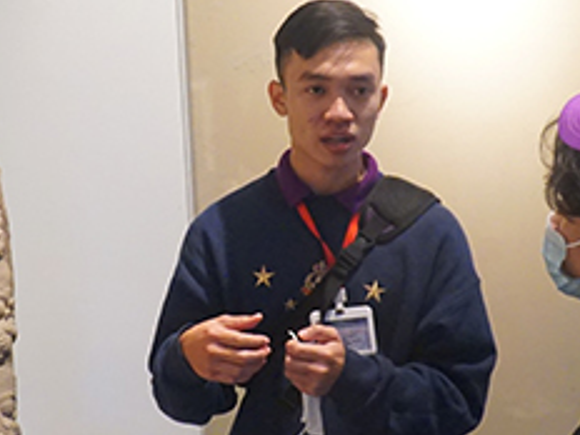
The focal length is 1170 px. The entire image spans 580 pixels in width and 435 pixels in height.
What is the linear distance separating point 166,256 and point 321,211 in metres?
1.64

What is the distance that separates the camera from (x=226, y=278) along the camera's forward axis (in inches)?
94.3

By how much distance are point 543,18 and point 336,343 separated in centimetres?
205

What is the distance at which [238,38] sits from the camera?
12.6 feet

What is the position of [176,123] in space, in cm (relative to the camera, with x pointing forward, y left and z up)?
(391, 38, 31)

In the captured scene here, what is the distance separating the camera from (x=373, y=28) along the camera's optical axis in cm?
237

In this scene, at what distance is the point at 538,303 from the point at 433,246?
5.59ft

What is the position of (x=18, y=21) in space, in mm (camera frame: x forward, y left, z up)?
(3873, 897, 651)

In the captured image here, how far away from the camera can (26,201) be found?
396cm

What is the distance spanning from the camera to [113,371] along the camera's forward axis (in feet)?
13.2

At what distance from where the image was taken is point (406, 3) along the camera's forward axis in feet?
12.6

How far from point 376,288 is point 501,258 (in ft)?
5.58

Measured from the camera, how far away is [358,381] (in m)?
2.16

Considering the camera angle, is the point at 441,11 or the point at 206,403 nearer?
the point at 206,403

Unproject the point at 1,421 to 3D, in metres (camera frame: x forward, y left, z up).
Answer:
(2.85, 0.70, -0.49)

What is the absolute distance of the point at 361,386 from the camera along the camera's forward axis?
2.16m

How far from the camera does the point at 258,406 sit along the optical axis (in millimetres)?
2383

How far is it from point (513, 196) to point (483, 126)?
0.84ft

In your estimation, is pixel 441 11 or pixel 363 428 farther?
pixel 441 11

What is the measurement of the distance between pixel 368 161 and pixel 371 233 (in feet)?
0.62
